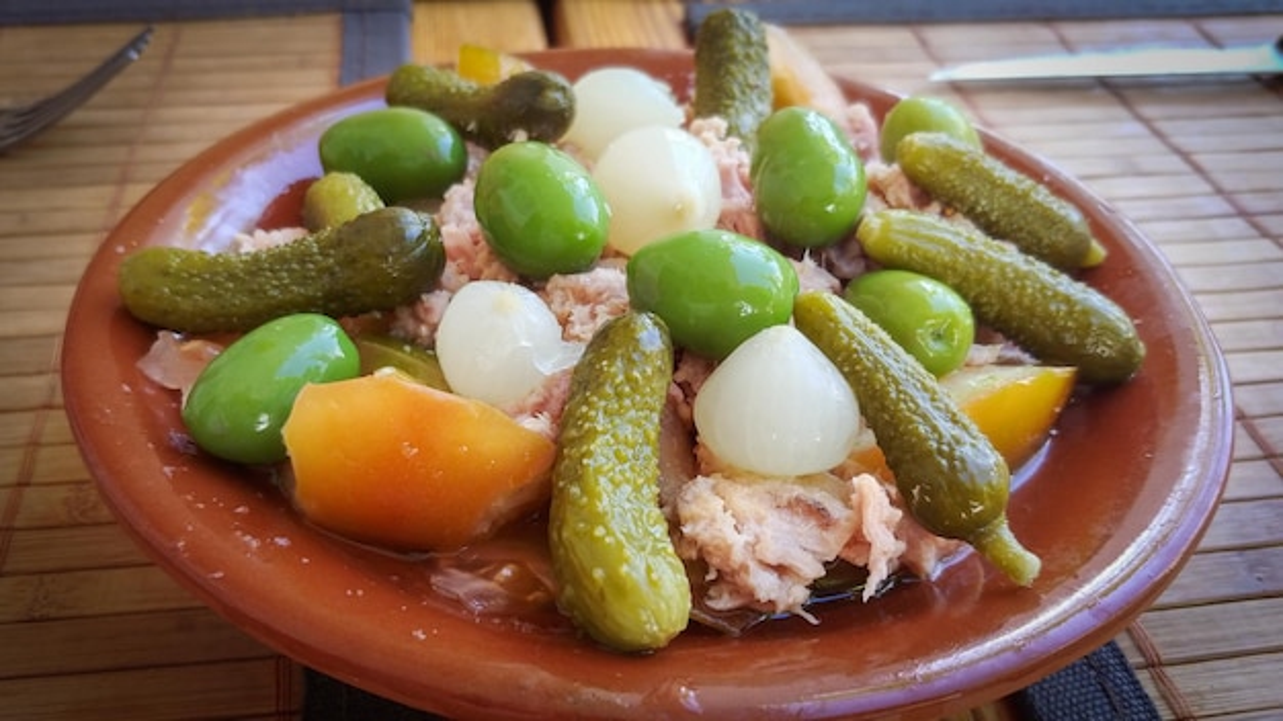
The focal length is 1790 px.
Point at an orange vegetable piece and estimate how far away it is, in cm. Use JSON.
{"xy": [410, 463], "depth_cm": 25.1}
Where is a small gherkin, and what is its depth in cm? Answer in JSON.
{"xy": [285, 277], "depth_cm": 28.2}
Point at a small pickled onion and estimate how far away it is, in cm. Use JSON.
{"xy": [777, 406], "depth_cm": 25.5}
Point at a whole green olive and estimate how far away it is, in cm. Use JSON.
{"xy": [265, 386], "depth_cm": 26.1}
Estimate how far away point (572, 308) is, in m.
0.28
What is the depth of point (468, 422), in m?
0.25
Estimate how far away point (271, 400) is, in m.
0.26
